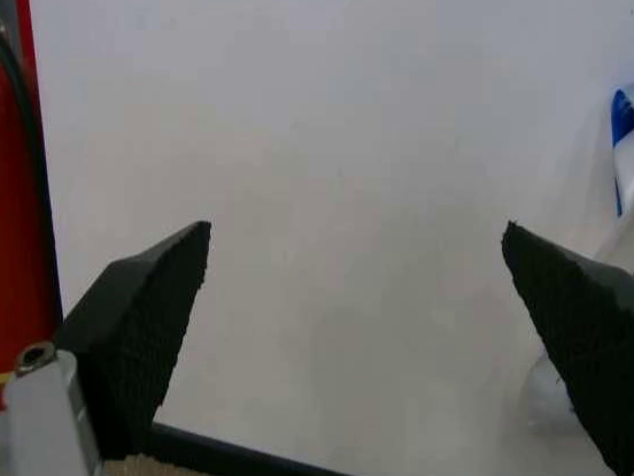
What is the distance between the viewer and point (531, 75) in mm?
389

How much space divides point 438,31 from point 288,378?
38.1cm

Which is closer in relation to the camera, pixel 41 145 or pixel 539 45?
pixel 539 45

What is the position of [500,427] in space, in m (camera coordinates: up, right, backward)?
(-0.189, 0.245, -0.492)

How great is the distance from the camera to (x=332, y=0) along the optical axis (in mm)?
403

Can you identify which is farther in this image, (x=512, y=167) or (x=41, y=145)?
(x=41, y=145)

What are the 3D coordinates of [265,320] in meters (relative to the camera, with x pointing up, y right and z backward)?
(-0.084, -0.069, -0.511)

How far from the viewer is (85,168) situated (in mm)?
502

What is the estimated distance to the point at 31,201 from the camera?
0.523 m

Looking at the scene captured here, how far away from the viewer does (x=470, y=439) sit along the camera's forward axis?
50.5 cm

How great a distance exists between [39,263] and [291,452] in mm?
424

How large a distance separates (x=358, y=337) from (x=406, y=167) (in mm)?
179

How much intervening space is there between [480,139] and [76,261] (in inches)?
21.85

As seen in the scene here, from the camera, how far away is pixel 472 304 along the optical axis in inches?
18.05

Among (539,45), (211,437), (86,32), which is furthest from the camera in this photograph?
(211,437)

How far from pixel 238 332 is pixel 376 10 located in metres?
0.354

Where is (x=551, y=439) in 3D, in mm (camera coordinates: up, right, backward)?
(-199, 310, -482)

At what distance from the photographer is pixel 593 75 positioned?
1.248ft

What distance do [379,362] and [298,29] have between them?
1.078 ft

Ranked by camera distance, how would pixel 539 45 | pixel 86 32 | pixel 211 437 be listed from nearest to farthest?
pixel 539 45 < pixel 86 32 < pixel 211 437

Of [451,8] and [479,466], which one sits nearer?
[451,8]

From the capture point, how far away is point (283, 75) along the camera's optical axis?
1.413 ft

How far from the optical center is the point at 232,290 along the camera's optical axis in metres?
0.508
